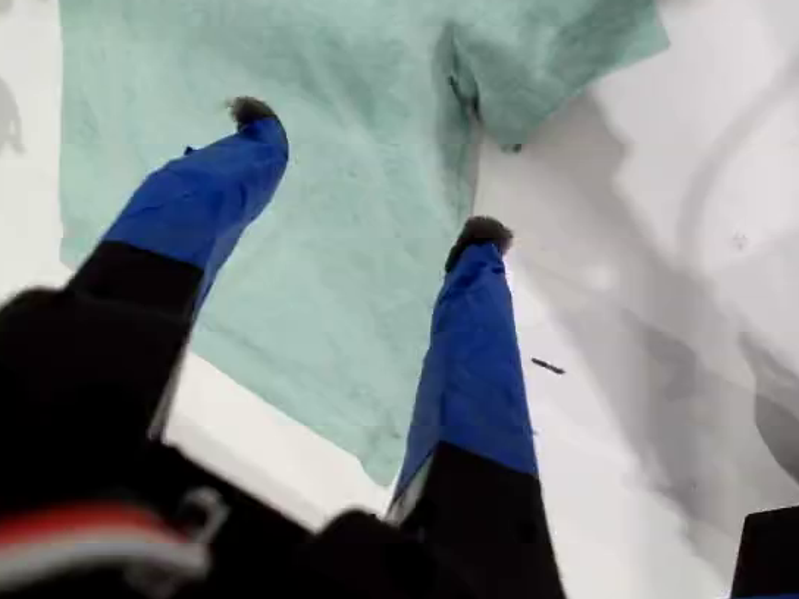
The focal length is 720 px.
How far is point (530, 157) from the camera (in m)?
0.303
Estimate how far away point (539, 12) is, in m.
0.282
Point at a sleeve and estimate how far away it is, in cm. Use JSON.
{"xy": [557, 12], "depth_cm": 27.8}
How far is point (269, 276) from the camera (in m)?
0.393
